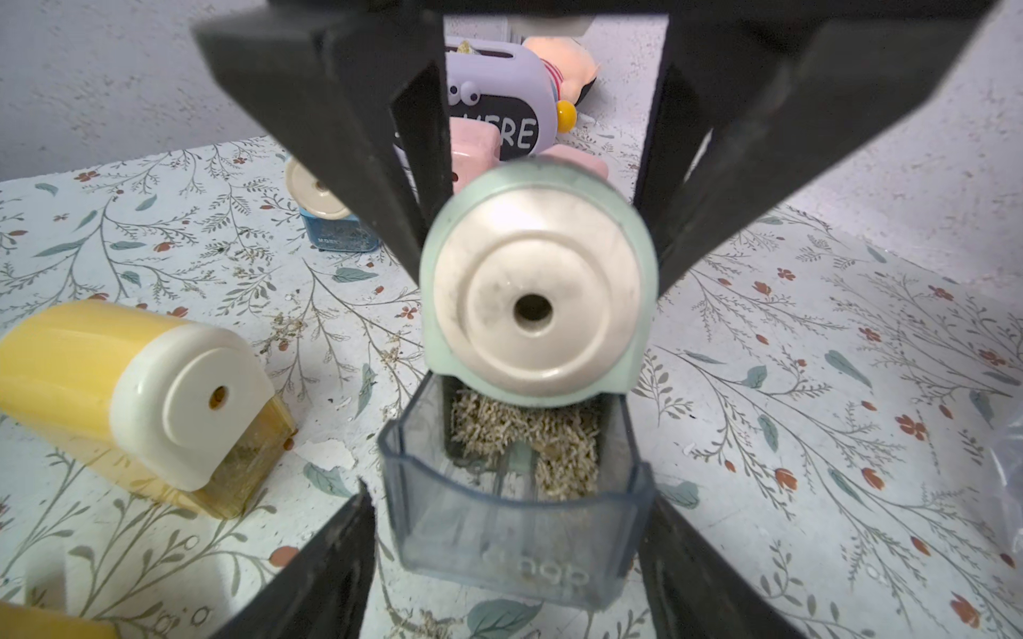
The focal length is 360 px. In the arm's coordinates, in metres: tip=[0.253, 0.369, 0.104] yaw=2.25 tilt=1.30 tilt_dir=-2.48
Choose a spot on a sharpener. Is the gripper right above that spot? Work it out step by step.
Sharpener: at (534, 288)
Spot straight below the gripper: (497, 599)
Offset right in the image ≈ 0.002 m
Offset up in the image ≈ 0.024 m
Image right, in the arm's axes = (cos(yaw), sin(yaw)) = (cos(2.25), sin(2.25)) = (-0.628, 0.778)
Image up, in the arm's axes = (-sin(yaw), cos(yaw)) = (-0.778, -0.628)
Move = offset right * image right + offset up * image up = 0.002 * (-0.628, 0.778) + 0.024 * (-0.778, -0.628) = (-0.020, -0.014) m
New position = tip + move = (0.253, 0.369) + (-0.020, -0.014) = (0.233, 0.355) m
Distance to move = sqrt((-0.020)^2 + (-0.014)^2) = 0.024 m
Lined up (within 0.02 m)? 0.024 >= 0.02, so no
